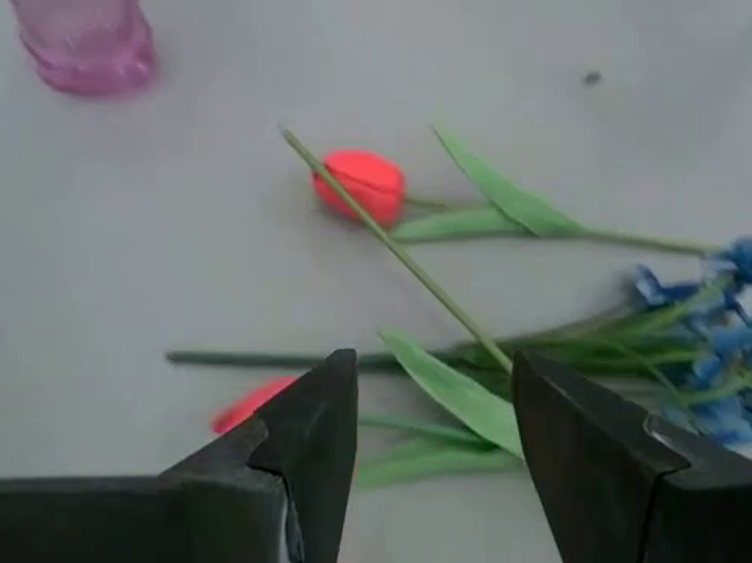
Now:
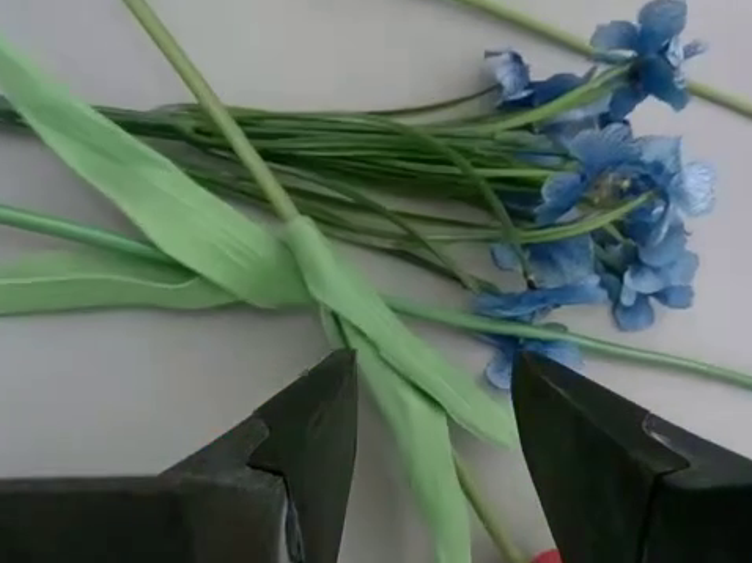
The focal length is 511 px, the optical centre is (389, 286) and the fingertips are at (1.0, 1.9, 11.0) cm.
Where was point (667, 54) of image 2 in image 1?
out of view
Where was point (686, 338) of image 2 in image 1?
out of view
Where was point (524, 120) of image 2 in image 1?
[667, 318]
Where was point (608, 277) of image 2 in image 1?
out of view
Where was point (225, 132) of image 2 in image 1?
[497, 358]
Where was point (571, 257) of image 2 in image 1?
[723, 407]
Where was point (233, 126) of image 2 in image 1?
[500, 353]
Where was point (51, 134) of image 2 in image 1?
[421, 379]
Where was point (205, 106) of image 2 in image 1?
[482, 342]
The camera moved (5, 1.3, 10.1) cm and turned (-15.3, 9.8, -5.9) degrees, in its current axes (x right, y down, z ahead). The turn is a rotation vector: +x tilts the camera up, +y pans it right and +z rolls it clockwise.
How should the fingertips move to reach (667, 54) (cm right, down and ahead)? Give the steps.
Match in image 1: out of view, so can't triangulate
Depth by eye: about 15.4 cm
Right of the camera: about 8.5 cm
Down from the camera: about -7.1 cm
Offset = (right, down, depth) - fingertips = (8.5, -7.1, 15.4) - (1.0, 1.9, 11.0) = (7.5, -9.0, 4.4) cm
If I closed now, would that point be between the fingertips? no
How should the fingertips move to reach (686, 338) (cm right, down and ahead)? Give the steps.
Match in image 1: out of view, so can't triangulate
Depth by eye: about 19.5 cm
Right of the camera: about 11.5 cm
Down from the camera: about 2.0 cm
Offset = (right, down, depth) - fingertips = (11.5, 2.0, 19.5) - (1.0, 1.9, 11.0) = (10.5, 0.1, 8.5) cm
If I closed now, would that point be between the fingertips? no
